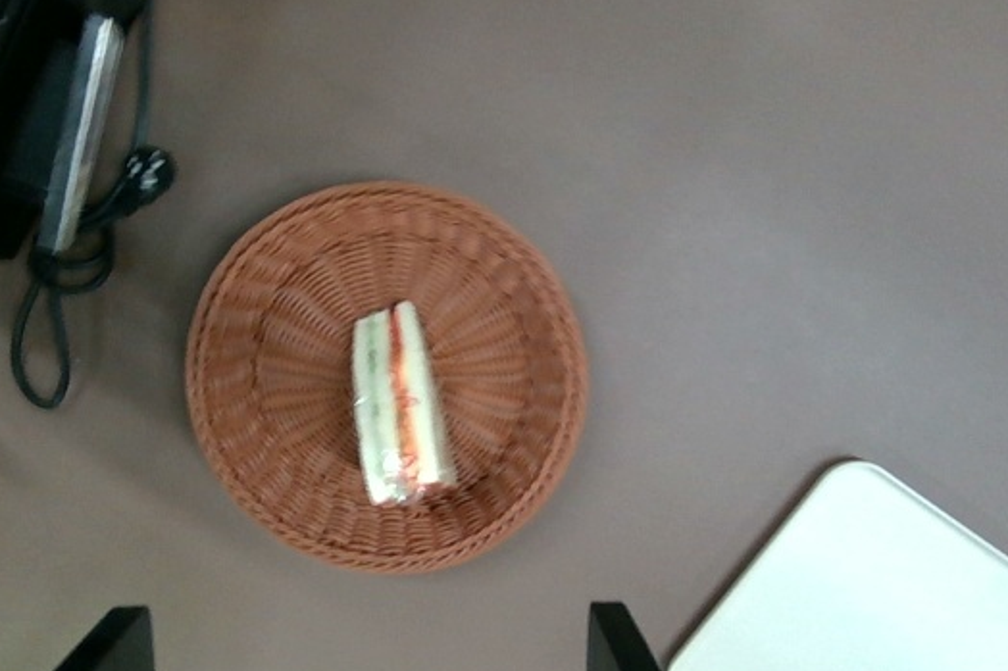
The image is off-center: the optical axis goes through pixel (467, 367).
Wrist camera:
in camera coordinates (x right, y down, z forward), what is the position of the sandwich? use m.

(-0.047, 0.028, 0.507)

